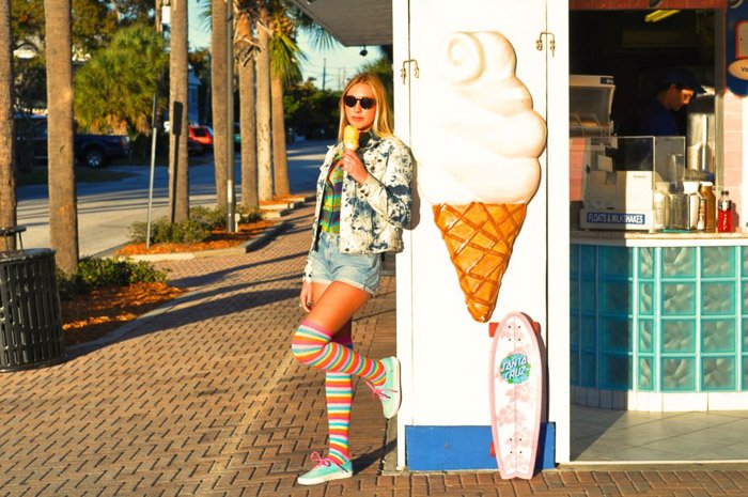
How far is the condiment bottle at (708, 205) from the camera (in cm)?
782.4
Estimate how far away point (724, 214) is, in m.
7.738
